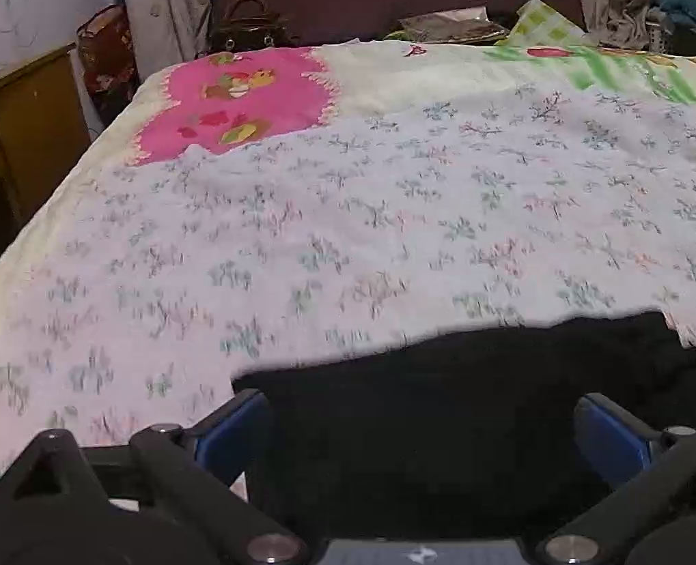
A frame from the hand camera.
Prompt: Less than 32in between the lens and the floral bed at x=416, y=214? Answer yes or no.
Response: Yes.

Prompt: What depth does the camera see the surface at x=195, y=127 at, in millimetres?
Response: About 774mm.

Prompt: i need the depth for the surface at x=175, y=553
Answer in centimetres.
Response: About 5.9cm.

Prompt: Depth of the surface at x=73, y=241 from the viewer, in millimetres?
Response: About 515mm.

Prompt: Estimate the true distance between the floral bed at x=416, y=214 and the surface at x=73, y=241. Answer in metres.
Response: About 0.379m.

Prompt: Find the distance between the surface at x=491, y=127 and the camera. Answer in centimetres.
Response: About 62.5cm.

